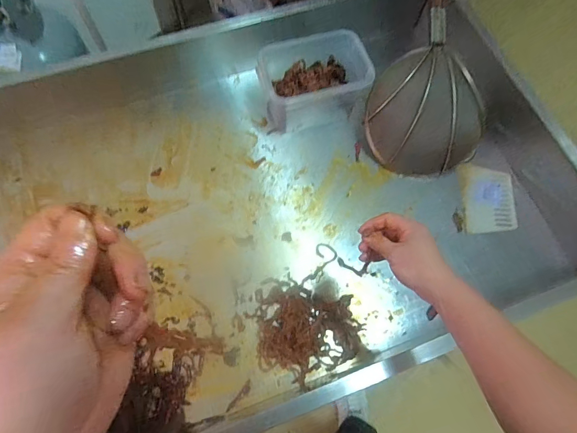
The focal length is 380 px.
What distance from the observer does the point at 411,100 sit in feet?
2.503

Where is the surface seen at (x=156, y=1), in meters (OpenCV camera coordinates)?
(-0.464, -0.757, 1.317)

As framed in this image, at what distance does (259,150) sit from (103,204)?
1.163 feet

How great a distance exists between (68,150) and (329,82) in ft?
1.913

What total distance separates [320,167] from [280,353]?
1.346 feet

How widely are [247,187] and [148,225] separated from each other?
0.222 meters

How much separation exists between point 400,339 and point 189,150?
59.1 cm

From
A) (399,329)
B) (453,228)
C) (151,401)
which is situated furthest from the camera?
(453,228)

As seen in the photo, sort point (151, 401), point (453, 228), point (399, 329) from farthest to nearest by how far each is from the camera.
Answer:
1. point (453, 228)
2. point (399, 329)
3. point (151, 401)

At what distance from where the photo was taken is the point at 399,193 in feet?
2.734

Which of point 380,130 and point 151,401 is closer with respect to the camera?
point 151,401

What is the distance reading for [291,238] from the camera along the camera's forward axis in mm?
796

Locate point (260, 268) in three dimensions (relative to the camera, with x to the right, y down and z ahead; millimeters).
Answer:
(-58, 106, 767)

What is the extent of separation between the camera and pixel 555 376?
13.31 inches

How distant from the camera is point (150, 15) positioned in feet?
4.394

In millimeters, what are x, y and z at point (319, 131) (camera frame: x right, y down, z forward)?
(74, -199, 889)

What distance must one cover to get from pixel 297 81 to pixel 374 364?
601 mm

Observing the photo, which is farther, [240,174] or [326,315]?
[240,174]

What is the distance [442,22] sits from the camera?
0.787 metres

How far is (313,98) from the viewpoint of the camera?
80.2 cm

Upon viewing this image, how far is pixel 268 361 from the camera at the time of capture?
70.6 cm

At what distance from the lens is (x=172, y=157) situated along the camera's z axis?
827 millimetres
